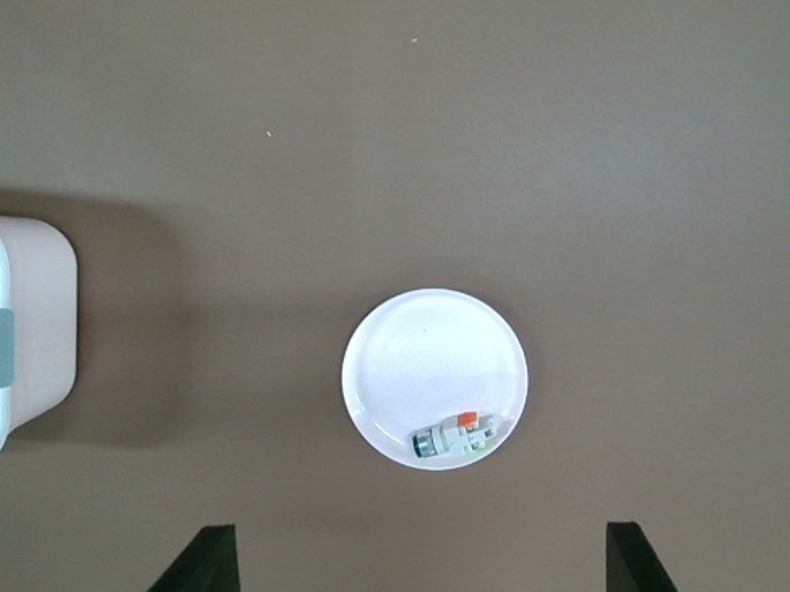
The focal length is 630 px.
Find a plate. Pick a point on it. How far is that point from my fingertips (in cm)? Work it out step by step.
Where the fingertips would meet: pixel (421, 536), depth ≈ 16.4 cm
Plate: pixel (432, 357), depth ≈ 63.5 cm
Ahead = object depth - fingertip depth = 63.5 - 16.4 = 47.1 cm
Right of the fingertips ≈ -2.0 cm
Down from the fingertips ≈ -0.9 cm
Straight-line distance = √(ahead² + right² + down²) = √(47.1² + (-2.0)² + (-0.9)²) = 47.2 cm
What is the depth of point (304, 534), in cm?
66.8
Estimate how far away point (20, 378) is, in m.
0.54
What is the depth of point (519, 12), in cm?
59.3
